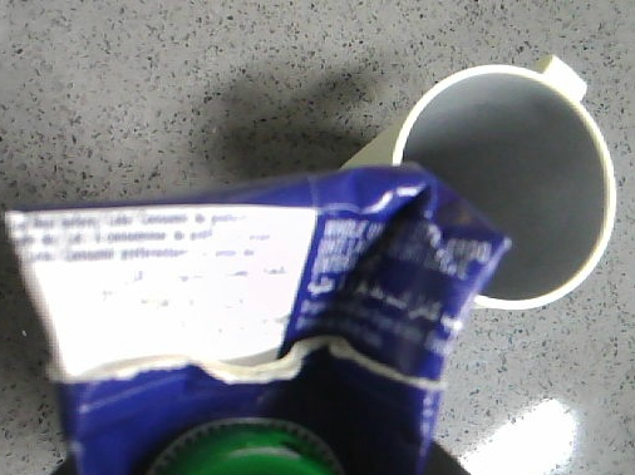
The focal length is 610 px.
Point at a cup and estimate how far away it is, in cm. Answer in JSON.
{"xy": [506, 132], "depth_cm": 23.7}
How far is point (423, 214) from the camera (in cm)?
7.6
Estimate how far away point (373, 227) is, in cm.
7.9
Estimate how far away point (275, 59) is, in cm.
30.6
